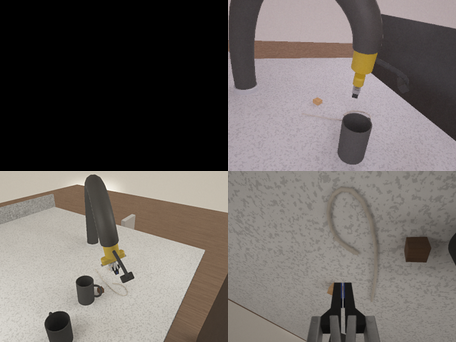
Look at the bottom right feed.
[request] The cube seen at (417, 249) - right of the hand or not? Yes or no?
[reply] yes
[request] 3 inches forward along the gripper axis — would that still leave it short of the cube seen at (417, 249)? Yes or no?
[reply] no
